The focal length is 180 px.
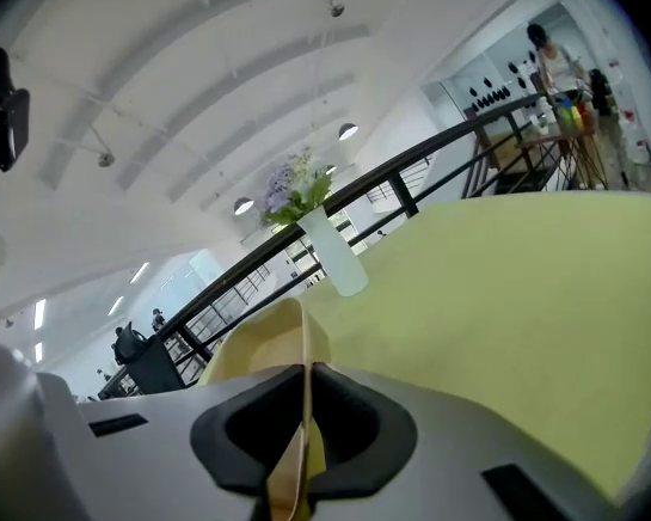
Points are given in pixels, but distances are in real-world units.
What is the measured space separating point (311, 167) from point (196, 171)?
14.742 ft

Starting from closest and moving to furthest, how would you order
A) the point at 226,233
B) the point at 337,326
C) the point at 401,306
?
the point at 401,306, the point at 337,326, the point at 226,233

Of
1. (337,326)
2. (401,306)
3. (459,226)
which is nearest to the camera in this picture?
(401,306)

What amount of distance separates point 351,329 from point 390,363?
124 mm

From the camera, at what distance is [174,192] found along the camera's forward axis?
3.292 meters

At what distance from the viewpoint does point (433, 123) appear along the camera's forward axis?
3.032 m

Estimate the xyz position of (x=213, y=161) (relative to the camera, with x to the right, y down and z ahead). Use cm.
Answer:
(-254.4, -233.3, 345.6)

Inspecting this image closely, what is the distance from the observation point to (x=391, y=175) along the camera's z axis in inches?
31.50

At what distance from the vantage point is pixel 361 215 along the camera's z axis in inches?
231.88

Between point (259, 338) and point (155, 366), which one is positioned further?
point (155, 366)

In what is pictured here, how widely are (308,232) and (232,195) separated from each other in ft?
17.082

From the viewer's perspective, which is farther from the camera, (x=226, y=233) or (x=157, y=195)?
(x=226, y=233)

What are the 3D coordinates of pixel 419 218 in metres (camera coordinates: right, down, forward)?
(0.371, -0.168, 0.667)

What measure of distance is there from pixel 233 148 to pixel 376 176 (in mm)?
4258

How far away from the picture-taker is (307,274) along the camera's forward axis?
2.811 feet

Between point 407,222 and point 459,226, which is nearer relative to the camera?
point 459,226

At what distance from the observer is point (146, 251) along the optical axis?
2375mm

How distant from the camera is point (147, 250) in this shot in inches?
94.98

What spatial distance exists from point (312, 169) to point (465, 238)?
0.380 metres

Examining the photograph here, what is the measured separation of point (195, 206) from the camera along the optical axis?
13.654 ft

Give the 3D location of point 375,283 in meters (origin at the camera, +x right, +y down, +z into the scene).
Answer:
(0.126, 0.058, 0.444)

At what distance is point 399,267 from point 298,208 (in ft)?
0.942

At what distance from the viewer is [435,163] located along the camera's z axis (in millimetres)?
2246
